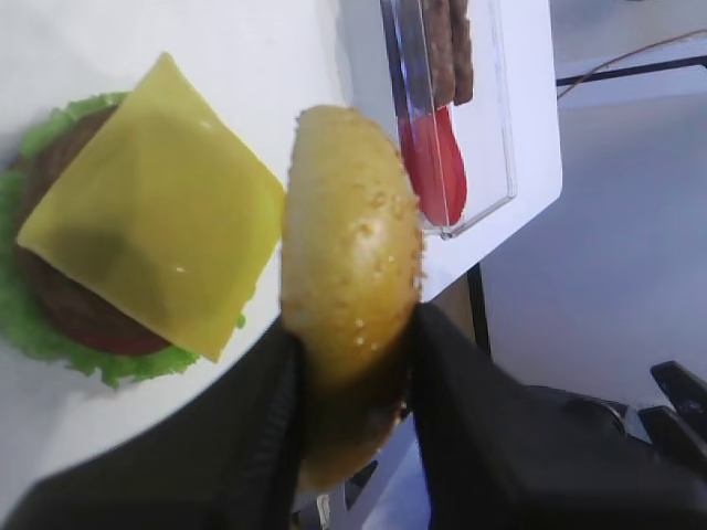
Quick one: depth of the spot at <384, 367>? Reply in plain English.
The camera is separated from the spot at <384, 367> by 105 mm.
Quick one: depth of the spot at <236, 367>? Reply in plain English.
The camera is separated from the spot at <236, 367> by 89 mm.
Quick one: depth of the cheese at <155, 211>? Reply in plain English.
The camera is separated from the cheese at <155, 211> by 193 mm.
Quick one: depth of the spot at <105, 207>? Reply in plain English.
The camera is separated from the spot at <105, 207> by 179 mm.
